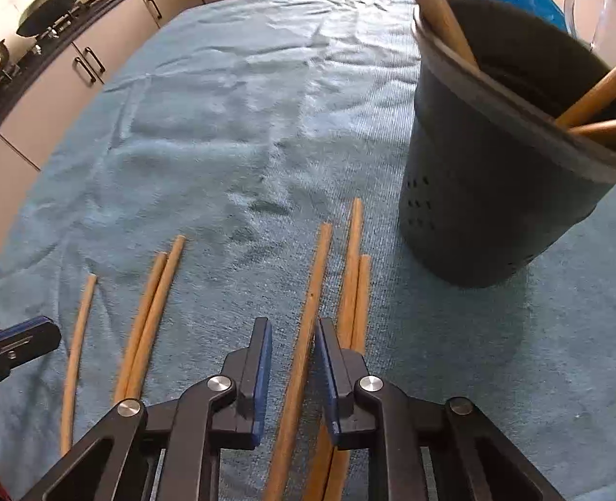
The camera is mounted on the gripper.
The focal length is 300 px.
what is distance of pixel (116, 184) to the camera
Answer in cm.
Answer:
19.2 cm.
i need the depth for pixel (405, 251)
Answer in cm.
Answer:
13.8 cm.
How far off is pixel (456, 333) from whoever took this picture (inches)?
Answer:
4.7 in.
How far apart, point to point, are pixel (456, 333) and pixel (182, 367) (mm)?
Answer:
132 mm.
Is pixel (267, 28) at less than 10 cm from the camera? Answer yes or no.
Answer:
No.
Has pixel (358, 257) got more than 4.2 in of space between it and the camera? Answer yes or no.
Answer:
Yes.
